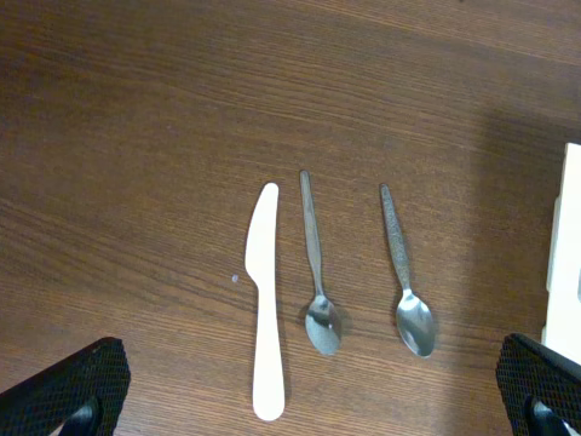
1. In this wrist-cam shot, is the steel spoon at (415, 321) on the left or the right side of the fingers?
right
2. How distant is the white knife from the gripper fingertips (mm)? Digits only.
214
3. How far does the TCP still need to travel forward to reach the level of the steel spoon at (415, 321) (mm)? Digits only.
163
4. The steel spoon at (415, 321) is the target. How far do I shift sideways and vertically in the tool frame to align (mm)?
76 right, 128 down
